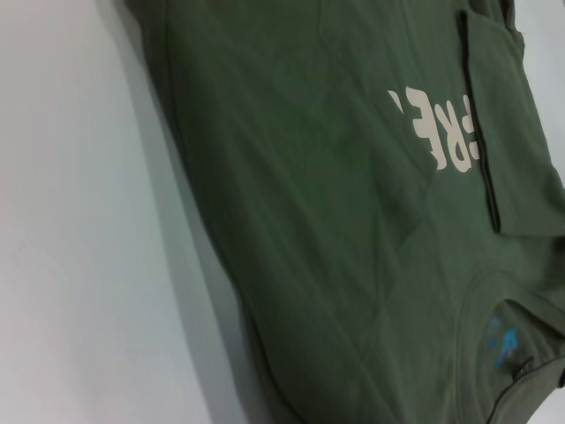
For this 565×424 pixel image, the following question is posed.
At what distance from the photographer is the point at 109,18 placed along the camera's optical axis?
0.190 m

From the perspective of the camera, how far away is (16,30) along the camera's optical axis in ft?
0.537

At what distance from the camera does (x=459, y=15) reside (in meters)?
0.432

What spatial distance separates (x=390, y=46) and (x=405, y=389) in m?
0.200

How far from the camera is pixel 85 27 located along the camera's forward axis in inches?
7.16

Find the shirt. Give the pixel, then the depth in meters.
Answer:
(335,221), 0.246 meters

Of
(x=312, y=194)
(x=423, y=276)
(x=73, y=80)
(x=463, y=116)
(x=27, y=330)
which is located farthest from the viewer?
(x=463, y=116)

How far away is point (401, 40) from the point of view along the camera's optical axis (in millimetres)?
344

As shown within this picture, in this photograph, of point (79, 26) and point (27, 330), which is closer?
point (27, 330)

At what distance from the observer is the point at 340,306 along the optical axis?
0.228 meters

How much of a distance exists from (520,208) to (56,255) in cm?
37.2

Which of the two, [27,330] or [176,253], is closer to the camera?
[27,330]

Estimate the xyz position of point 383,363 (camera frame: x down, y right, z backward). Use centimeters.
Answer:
(6.6, 4.8, -24.1)

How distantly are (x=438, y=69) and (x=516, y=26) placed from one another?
0.253 m

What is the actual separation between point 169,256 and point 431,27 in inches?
11.60

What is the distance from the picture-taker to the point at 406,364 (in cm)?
25.9

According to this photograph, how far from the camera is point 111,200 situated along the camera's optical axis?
17.3cm

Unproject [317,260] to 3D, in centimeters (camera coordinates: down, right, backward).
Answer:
(1.8, 1.7, -22.4)
